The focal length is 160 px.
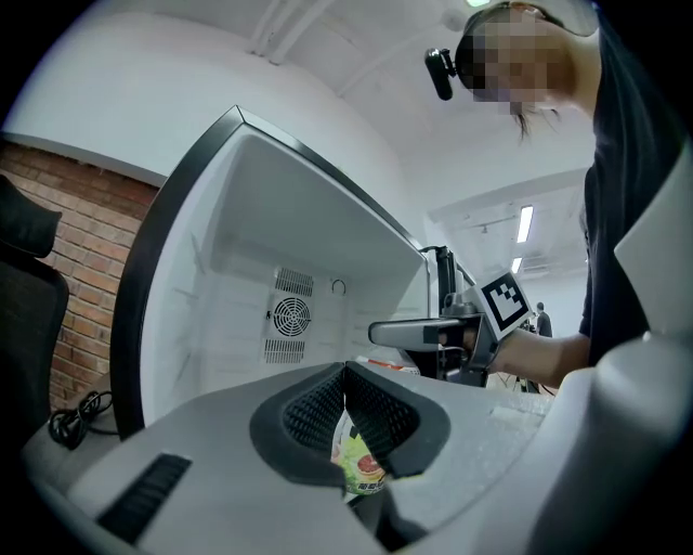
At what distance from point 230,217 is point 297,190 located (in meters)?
0.12

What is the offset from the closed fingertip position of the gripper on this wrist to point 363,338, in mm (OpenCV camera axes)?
(33, 102, 285)

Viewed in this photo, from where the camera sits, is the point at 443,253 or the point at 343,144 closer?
the point at 443,253

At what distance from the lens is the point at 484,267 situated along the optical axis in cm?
410.8

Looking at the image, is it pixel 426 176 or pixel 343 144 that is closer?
pixel 343 144

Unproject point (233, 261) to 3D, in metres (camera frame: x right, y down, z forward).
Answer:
(-0.212, -0.029, 0.269)

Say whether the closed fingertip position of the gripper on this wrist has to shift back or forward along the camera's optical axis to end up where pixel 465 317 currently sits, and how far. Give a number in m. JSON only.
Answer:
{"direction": "forward", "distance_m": 0.047}

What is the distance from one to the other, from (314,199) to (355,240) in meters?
0.11

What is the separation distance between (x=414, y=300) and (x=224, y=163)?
1.215 feet

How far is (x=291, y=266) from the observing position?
0.35 meters

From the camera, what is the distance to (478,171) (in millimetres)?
1138

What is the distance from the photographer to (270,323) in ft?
0.98

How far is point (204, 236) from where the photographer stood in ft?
0.42

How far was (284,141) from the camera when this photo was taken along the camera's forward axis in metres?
0.13

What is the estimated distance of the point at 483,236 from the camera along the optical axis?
2.96 meters

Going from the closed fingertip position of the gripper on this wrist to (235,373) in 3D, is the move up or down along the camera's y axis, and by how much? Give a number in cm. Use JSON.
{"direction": "down", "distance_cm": 12.3}

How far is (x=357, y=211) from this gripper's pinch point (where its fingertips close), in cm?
17.8

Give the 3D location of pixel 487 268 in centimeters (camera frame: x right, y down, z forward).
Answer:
(436.5, -27.8, 414.5)

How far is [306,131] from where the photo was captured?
2.836 feet

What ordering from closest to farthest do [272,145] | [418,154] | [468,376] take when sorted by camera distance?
[272,145]
[468,376]
[418,154]

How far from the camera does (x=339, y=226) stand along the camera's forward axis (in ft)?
0.80

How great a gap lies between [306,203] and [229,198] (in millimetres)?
104

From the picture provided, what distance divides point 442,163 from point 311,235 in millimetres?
1990

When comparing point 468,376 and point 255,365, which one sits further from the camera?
point 255,365

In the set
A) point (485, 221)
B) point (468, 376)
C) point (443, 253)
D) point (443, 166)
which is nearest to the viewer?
point (468, 376)

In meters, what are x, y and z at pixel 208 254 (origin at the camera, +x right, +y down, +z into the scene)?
(-0.197, -0.033, 0.191)

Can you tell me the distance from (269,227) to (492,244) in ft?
15.29
